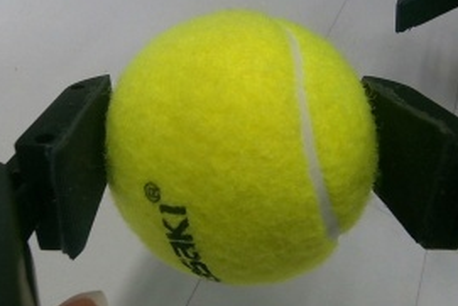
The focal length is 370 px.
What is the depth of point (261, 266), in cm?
8.2
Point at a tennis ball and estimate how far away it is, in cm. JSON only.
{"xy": [242, 154], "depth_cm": 7.3}
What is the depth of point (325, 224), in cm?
7.9
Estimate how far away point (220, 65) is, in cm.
7.7
